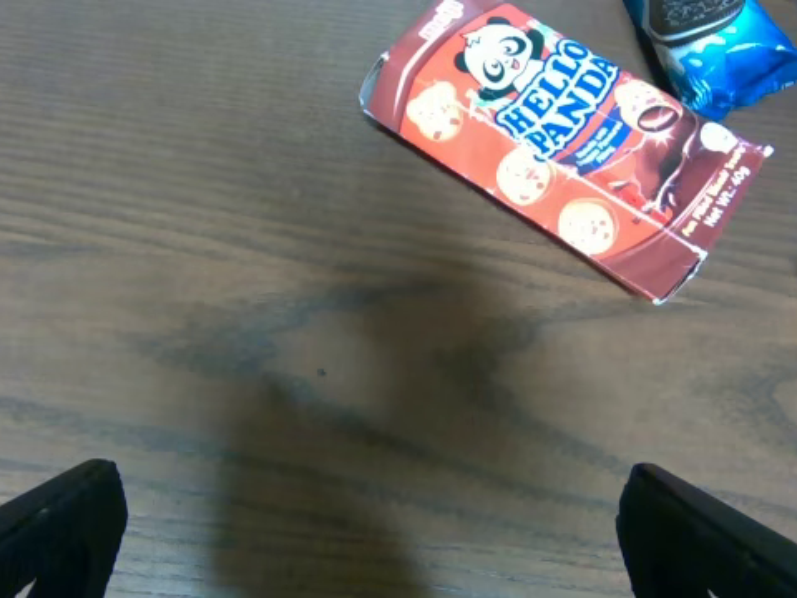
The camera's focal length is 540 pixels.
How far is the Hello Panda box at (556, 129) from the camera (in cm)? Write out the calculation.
True size ≈ 13.7 cm
Edge pixels: (404, 34), (719, 231)
Size in the image = √((719 - 404)² + (231 - 34)²) = 372 px
Distance from the camera = focal length × true size / size in the image = 540 × 13.7 / 372 = 19.9 cm
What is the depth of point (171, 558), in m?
0.18
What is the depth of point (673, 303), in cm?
21.9
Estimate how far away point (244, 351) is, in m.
0.20
